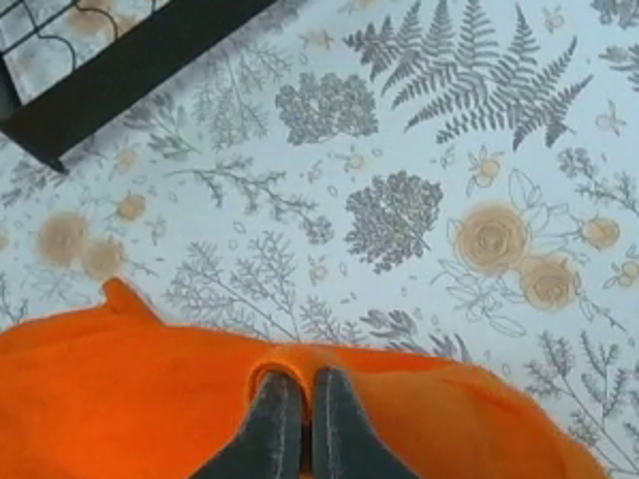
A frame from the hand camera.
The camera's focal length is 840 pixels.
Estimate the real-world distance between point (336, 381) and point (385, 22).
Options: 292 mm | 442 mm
442 mm

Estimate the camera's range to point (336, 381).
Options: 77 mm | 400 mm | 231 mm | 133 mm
133 mm

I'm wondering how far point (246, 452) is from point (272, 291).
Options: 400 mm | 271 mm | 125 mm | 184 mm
400 mm

